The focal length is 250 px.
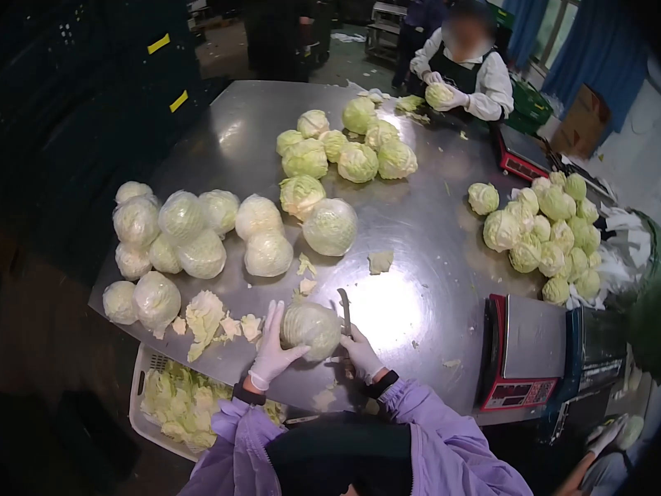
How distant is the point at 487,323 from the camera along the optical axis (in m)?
0.601

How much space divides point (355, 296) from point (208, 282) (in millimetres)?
398

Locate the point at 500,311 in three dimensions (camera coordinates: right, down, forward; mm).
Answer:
(451, 168, 547)

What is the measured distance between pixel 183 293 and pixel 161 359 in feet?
1.641

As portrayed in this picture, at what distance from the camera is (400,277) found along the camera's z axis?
659 millimetres

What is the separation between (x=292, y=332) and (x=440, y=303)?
403 mm

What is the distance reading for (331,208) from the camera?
589 millimetres

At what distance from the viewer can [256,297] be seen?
616 millimetres

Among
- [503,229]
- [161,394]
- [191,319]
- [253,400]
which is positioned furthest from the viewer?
[161,394]

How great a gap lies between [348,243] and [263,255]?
0.200 metres

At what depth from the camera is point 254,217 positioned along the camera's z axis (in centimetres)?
62.2

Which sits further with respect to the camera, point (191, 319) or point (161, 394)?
point (161, 394)

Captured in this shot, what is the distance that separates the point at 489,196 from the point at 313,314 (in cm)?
66.2

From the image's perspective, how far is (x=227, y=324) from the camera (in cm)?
56.7

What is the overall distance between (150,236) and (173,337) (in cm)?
26.8

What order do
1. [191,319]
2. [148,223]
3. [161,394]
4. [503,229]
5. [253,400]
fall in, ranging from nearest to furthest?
[253,400]
[148,223]
[191,319]
[503,229]
[161,394]

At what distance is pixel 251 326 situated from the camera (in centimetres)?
57.3

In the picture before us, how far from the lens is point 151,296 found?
0.473 m

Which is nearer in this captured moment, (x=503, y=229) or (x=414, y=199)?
(x=503, y=229)

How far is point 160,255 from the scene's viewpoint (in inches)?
21.25

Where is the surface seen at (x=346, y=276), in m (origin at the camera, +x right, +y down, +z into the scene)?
(0.043, 0.073, 0.651)

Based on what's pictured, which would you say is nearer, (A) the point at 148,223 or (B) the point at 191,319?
(A) the point at 148,223

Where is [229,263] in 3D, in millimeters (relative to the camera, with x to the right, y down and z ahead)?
(-276, 43, 657)
